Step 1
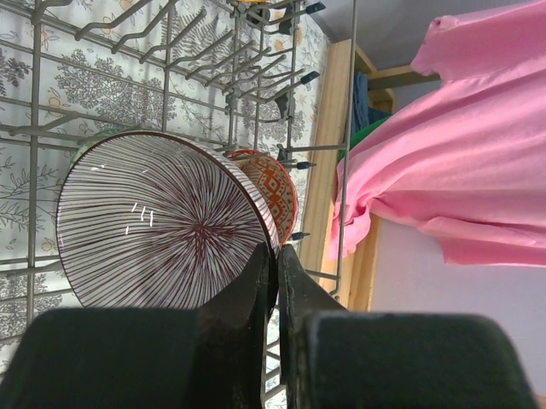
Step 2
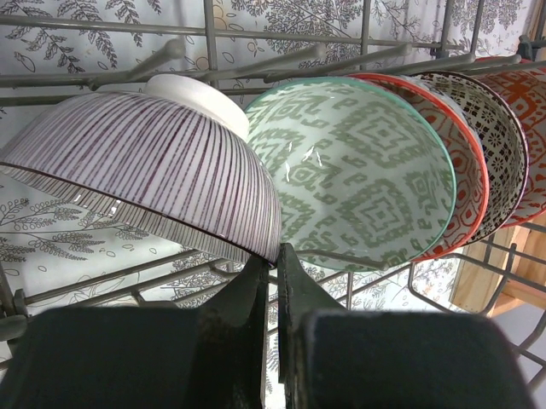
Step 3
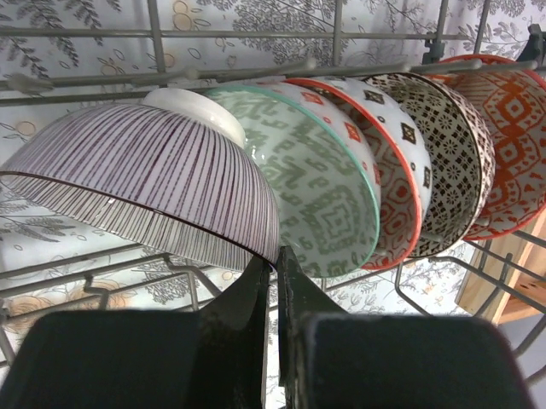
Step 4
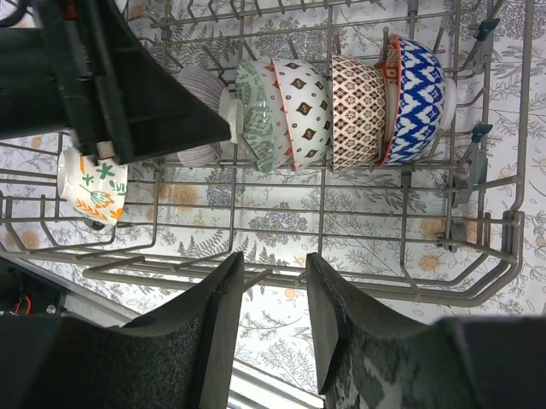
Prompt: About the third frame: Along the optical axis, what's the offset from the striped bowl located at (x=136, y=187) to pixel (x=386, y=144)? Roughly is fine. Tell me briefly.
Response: Close to 56 mm.

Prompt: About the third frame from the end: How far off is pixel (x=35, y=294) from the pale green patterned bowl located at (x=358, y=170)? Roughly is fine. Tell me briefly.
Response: I get 199 mm.

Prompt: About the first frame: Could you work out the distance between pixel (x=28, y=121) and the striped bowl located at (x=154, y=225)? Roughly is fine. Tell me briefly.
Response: Estimated: 183 mm.

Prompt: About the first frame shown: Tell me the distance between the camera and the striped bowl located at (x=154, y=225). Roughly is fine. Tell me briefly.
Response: Close to 183 mm.

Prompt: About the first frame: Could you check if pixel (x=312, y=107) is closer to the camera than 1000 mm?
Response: Yep

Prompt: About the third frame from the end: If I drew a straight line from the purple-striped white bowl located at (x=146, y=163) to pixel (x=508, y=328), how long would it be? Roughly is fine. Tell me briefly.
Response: About 762 mm, straight-line.

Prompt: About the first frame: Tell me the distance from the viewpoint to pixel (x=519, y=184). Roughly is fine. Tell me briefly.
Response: Depth: 521 mm.

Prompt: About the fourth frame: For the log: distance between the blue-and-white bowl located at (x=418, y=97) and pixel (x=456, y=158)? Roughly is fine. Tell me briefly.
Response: Just about 155 mm.

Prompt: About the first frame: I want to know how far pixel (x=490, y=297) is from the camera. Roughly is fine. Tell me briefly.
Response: Close to 593 mm.

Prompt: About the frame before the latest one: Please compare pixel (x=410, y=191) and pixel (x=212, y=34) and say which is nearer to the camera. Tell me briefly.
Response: Pixel (x=410, y=191) is closer to the camera.

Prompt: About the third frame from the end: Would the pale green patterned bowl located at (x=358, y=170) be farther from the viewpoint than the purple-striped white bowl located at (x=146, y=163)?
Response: Yep

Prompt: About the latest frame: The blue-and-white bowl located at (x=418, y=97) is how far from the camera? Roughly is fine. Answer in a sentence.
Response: The camera is 253 mm from the blue-and-white bowl located at (x=418, y=97).

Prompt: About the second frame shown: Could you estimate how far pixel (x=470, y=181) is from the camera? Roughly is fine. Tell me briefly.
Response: It's about 157 mm away.

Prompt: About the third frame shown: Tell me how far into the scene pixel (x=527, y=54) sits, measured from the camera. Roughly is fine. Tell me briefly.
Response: 238 mm, roughly.

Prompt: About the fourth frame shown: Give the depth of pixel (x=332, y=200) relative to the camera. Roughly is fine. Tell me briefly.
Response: Maybe 408 mm.

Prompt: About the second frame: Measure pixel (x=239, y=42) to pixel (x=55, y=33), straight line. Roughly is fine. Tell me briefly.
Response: Just about 99 mm.

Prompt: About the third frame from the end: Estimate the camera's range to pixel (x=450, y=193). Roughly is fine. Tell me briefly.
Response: About 149 mm from the camera.

